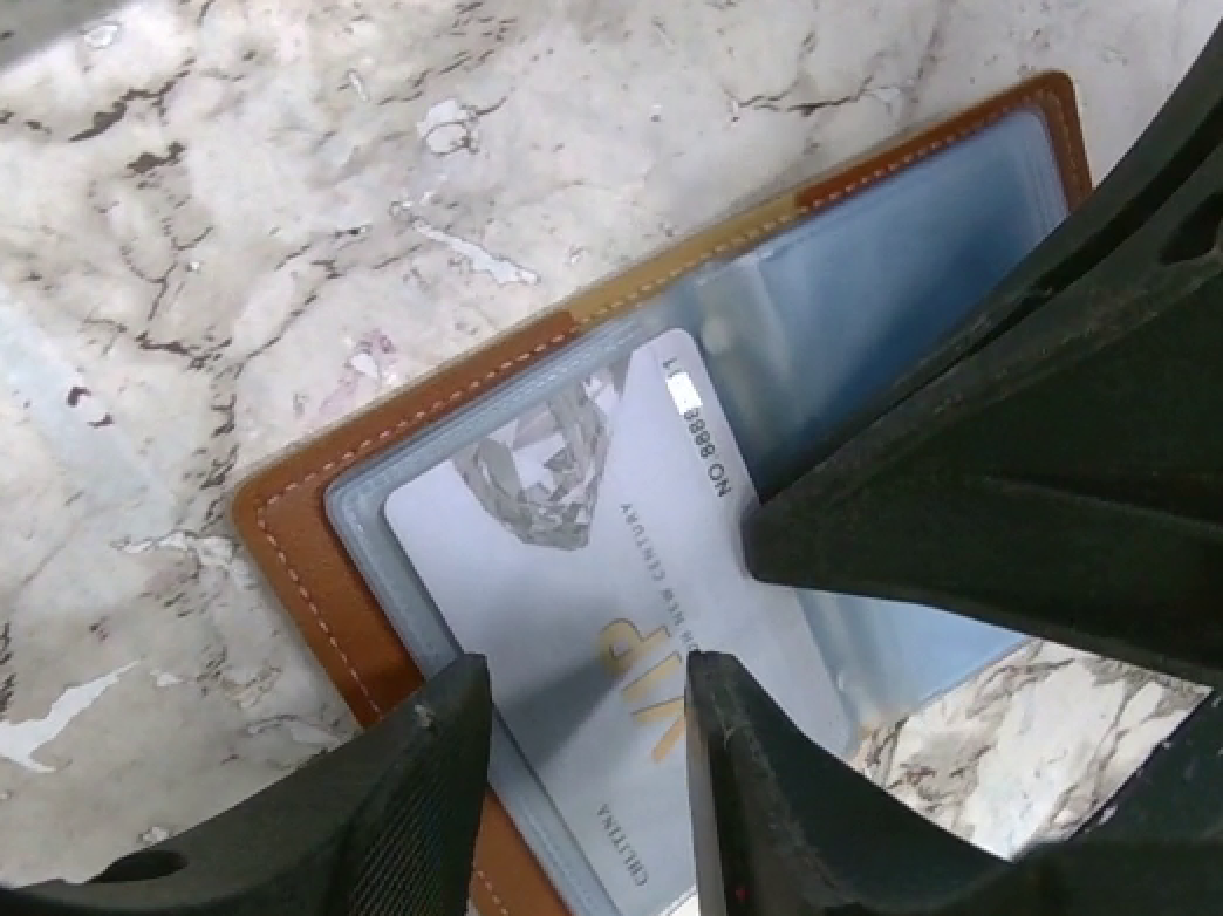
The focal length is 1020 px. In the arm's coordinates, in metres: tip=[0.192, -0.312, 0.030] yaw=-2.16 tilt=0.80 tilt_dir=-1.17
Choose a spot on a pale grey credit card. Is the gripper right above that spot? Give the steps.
Pale grey credit card: at (568, 523)
Going straight down, the gripper lands at: (551, 648)
Error right in the image ~ 0.003 m
Error up in the image ~ 0.020 m
Image right, in the arm's axes = (cos(yaw), sin(yaw)) = (cos(-2.16), sin(-2.16)) = (-0.556, -0.831)
Image up, in the arm's axes = (-sin(yaw), cos(yaw)) = (0.831, -0.556)
Move = error right * image right + error up * image up = 0.003 * (-0.556, -0.831) + 0.020 * (0.831, -0.556) = (0.015, -0.014) m
Goal = tip + move = (0.192, -0.312) + (0.015, -0.014) = (0.207, -0.326) m
Length of the move = sqrt(0.015**2 + (-0.014)**2) = 0.021 m
Lined up (within 0.02 m)? 0.021 >= 0.02, so no
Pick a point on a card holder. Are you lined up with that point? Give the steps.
Card holder: at (907, 270)
Going straight down, the gripper lands at: (551, 648)
Error right in the image ~ 0.069 m
Error up in the image ~ 0.059 m
Image right, in the arm's axes = (cos(yaw), sin(yaw)) = (cos(-2.16), sin(-2.16)) = (-0.556, -0.831)
Image up, in the arm's axes = (-sin(yaw), cos(yaw)) = (0.831, -0.556)
Move = error right * image right + error up * image up = 0.069 * (-0.556, -0.831) + 0.059 * (0.831, -0.556) = (0.011, -0.090) m
Goal = tip + move = (0.192, -0.312) + (0.011, -0.090) = (0.203, -0.402) m
Length of the move = sqrt(0.011**2 + (-0.090)**2) = 0.091 m
Lined up (within 0.02 m)? 0.091 >= 0.02, so no
